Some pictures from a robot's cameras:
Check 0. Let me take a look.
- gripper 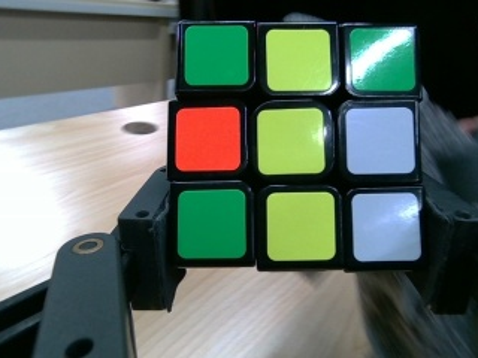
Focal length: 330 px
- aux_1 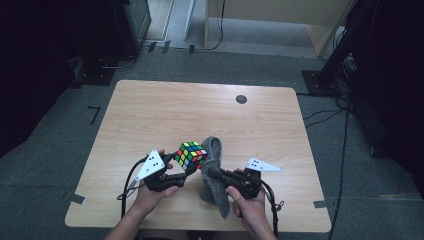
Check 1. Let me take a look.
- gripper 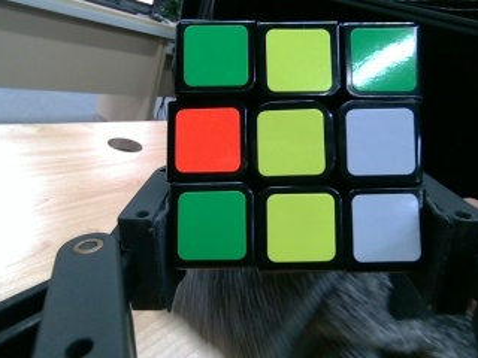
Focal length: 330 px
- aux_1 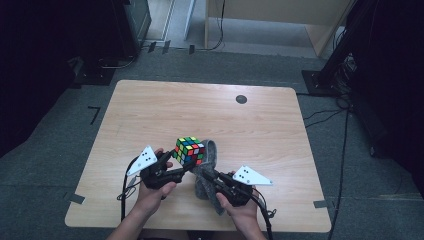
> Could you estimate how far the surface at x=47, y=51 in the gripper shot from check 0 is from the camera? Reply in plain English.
The camera is 139.4 centimetres from the surface at x=47, y=51 in the gripper shot from check 0.
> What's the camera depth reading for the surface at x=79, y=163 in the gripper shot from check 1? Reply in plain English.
I'd estimate 40.0 centimetres.
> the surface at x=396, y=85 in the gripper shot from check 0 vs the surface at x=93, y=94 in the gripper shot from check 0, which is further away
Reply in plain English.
The surface at x=93, y=94 in the gripper shot from check 0 is the more distant one.
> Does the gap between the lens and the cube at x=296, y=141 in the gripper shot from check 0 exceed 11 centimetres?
No.
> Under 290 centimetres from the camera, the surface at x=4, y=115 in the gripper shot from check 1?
Yes.
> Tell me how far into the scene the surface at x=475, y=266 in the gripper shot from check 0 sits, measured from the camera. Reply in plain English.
Roughly 6.9 centimetres from the viewpoint.
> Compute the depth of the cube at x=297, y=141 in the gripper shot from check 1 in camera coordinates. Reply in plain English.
The cube at x=297, y=141 in the gripper shot from check 1 sits about 8.1 centimetres away.
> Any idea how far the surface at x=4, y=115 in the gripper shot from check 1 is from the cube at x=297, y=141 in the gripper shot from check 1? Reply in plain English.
The distance is about 169.0 centimetres.
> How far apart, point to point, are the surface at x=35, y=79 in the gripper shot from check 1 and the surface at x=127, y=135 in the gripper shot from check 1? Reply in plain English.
It comes to 120.0 centimetres.
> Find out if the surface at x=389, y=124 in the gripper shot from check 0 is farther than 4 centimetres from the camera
Yes.
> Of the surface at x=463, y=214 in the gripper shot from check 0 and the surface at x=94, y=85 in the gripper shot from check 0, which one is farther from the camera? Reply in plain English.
the surface at x=94, y=85 in the gripper shot from check 0
